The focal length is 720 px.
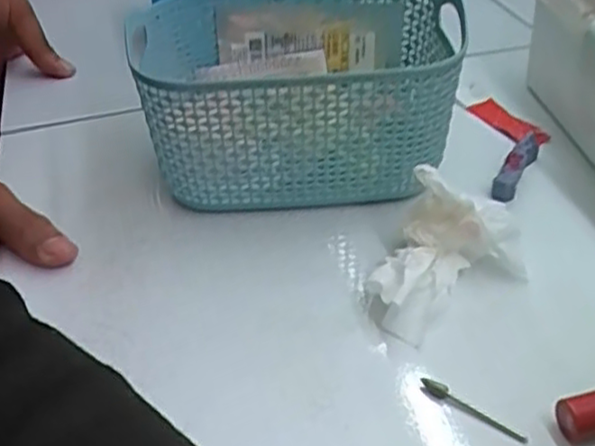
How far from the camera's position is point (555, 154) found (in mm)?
424

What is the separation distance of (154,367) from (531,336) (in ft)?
0.573

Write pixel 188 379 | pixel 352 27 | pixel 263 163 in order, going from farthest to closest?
1. pixel 352 27
2. pixel 263 163
3. pixel 188 379

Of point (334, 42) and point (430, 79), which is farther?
point (334, 42)

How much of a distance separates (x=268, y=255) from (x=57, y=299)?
0.335 ft

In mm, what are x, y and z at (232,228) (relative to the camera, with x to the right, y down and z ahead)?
(-34, 3, 373)

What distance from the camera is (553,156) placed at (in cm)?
42.2

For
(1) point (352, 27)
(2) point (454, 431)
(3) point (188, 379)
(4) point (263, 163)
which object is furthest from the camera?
(1) point (352, 27)

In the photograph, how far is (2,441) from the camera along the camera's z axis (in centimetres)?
19.7

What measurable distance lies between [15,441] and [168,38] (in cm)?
27.8

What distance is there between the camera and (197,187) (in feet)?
1.212

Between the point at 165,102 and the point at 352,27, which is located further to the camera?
the point at 352,27

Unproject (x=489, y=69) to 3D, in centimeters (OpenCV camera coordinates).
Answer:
(13.0, -10.4, 48.9)

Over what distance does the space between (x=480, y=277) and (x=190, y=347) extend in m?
0.138

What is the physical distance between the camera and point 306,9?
0.441 m

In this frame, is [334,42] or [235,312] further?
[334,42]

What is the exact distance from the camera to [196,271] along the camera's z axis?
0.358 meters

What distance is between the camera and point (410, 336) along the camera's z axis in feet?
1.029

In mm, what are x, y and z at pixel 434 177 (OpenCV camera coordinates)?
(63, -21, 332)

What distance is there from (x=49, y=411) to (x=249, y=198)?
0.188 m

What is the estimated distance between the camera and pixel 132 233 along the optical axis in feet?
1.260

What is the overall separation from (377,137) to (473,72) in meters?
0.157

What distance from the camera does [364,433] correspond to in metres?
0.287
